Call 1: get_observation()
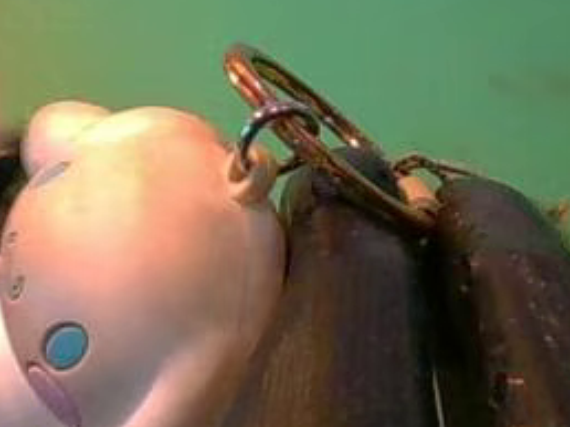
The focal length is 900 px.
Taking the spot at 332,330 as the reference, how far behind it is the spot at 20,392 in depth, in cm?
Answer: 2.3
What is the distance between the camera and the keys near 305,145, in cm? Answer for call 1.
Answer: 9.7
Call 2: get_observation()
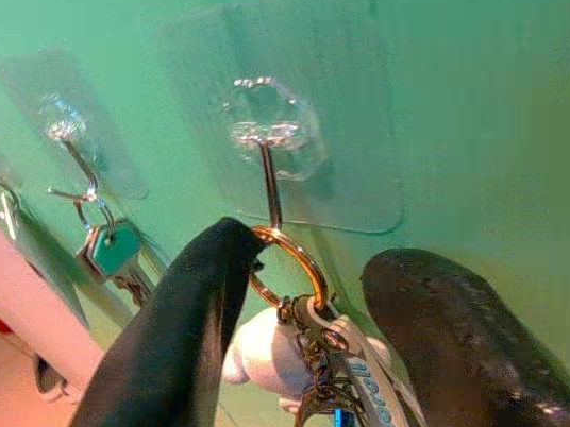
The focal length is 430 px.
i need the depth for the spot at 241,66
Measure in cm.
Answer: 9.2
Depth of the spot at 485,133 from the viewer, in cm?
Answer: 7.4
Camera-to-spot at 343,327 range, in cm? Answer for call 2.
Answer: 11.6
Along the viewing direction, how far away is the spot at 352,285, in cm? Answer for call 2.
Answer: 12.1
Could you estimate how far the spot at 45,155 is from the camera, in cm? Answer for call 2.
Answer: 17.5
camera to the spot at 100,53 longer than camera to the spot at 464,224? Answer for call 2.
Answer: Yep.
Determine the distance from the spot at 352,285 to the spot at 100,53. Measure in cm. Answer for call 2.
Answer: 9.4
